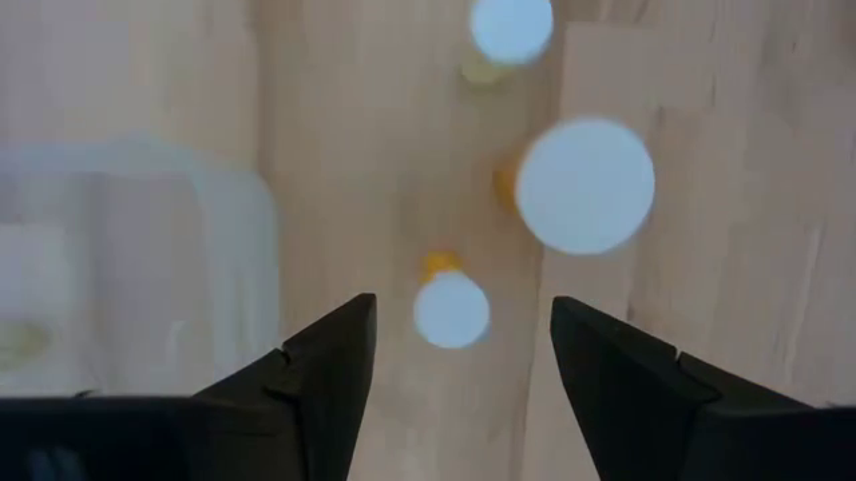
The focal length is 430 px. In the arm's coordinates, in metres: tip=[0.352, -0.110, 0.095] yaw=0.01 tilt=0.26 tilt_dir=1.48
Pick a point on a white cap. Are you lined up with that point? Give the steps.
White cap: at (583, 187)
Going straight down, the gripper lands at: (456, 286)
Offset right in the image: about 0.042 m
Offset up in the image: about 0.035 m
Image right, in the arm's axes = (cos(yaw), sin(yaw)) = (cos(0.01), sin(0.01)) = (1.000, 0.010)
Image up, in the arm's axes = (-sin(yaw), cos(yaw)) = (-0.010, 1.000)
Move = offset right * image right + offset up * image up = 0.042 * (1.000, 0.010) + 0.035 * (-0.010, 1.000) = (0.042, 0.035) m
Goal = tip + move = (0.352, -0.110) + (0.042, 0.035) = (0.394, -0.075) m
Length of the move = sqrt(0.042^2 + 0.035^2) = 0.055 m
Lined up (within 0.02 m)? 0.055 >= 0.02, so no
